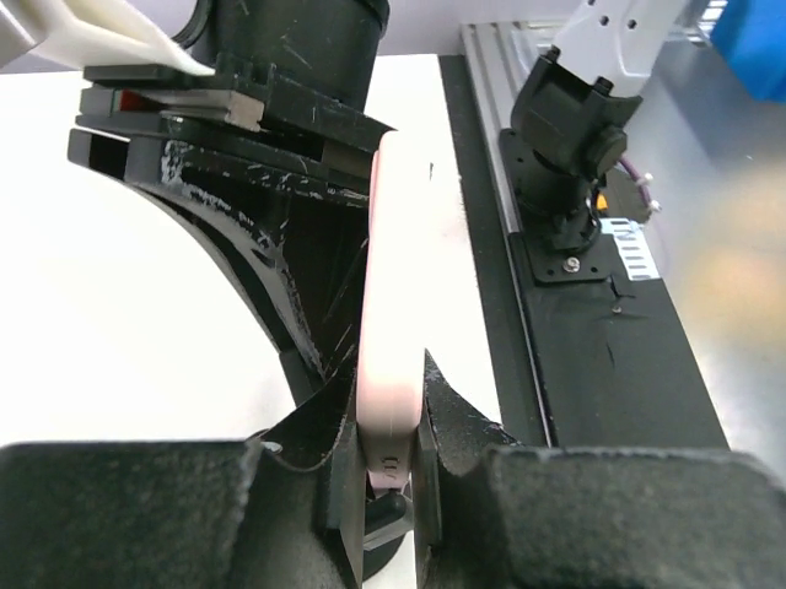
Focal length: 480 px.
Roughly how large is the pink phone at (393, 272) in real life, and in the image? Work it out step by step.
True span: about 8.3 cm
Opposite edges: (386, 489), (399, 132)
Span in pixels = sqrt((399 - 386)^2 + (489 - 132)^2) = 357 px
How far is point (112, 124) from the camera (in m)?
0.123
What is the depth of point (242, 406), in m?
0.382
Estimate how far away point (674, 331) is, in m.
0.411
